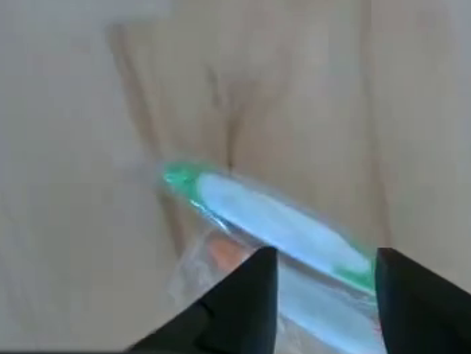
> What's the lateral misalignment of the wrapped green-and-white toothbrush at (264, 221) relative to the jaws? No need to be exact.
2 cm to the left
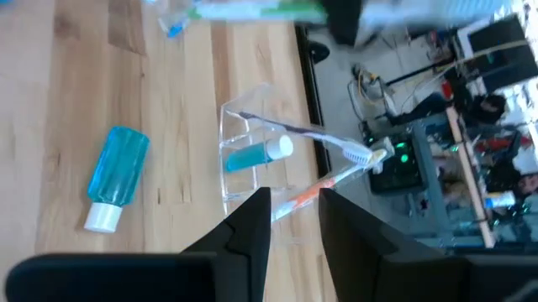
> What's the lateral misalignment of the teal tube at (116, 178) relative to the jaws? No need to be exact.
14 cm to the left
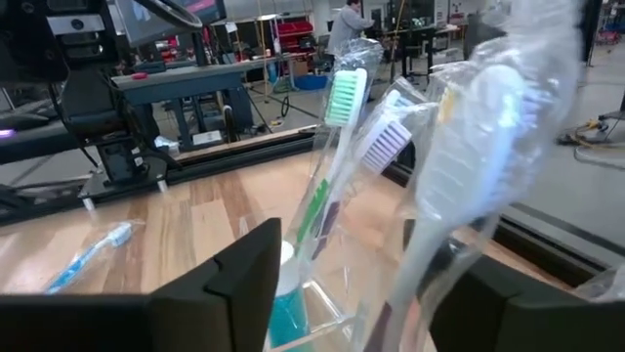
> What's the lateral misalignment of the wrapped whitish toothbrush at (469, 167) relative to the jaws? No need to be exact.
2 cm to the right
